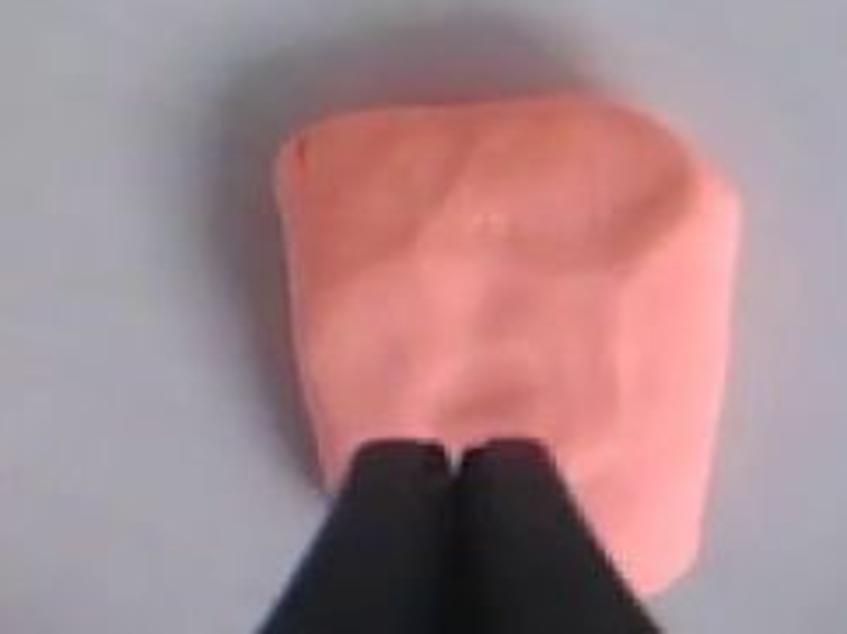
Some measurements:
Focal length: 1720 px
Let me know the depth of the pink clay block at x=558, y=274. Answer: 162 mm
